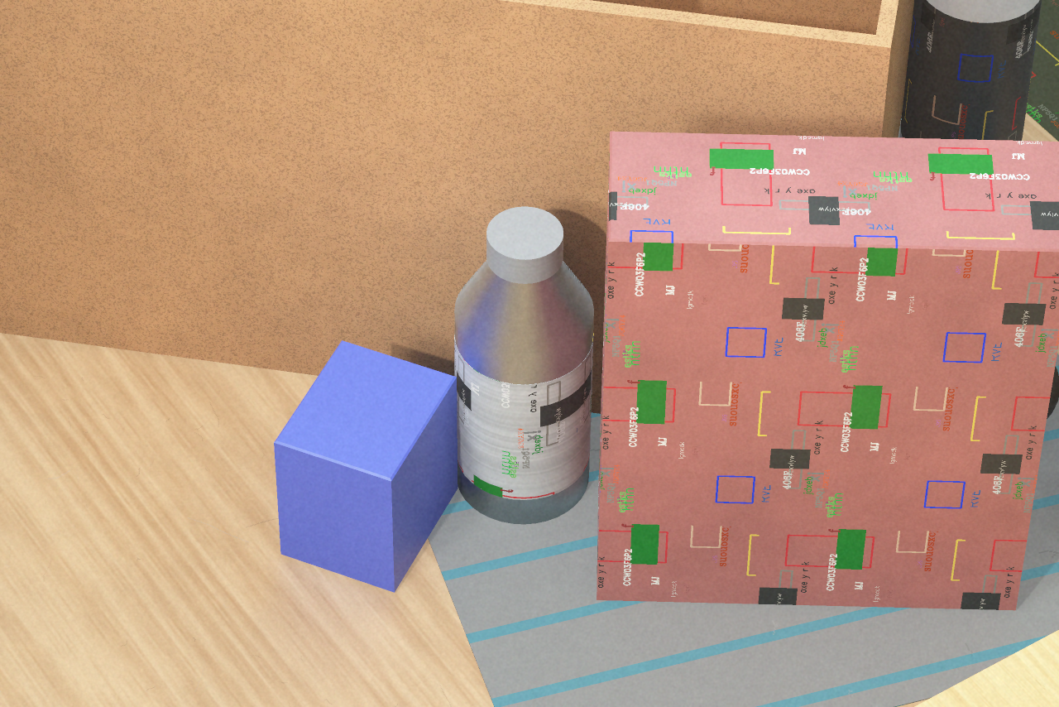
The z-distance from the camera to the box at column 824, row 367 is 1.34 m.
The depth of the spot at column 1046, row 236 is 1.30 m.
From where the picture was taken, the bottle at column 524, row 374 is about 1.41 m away.
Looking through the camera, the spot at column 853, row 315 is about 1.32 m away.
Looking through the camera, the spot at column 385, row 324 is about 1.50 m away.
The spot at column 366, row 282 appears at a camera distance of 1.48 m.
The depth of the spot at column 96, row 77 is 1.43 m.
